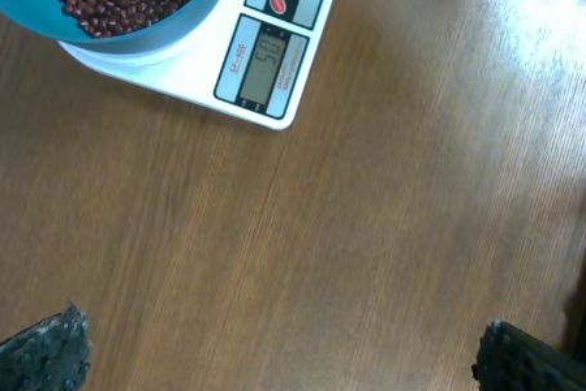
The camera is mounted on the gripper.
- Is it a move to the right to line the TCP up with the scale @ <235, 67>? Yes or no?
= No
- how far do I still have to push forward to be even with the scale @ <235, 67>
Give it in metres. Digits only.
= 0.256
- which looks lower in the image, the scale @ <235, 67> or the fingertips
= The fingertips
